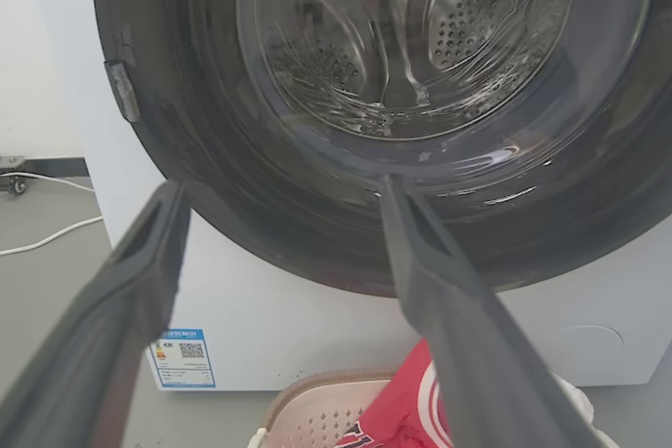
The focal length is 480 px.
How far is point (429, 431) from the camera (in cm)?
46.0
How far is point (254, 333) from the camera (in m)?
0.54
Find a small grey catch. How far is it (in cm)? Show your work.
Location: (122, 92)
Edge pixels: (113, 59), (133, 124)
Size in the image = sqrt((133 - 113)^2 + (124 - 59)^2) = 68 px
Real size: about 5.0 cm
Distance = focal length * real size / size in the image = 480 * 5.0 / 68 = 35.3 cm
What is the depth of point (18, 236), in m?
0.97
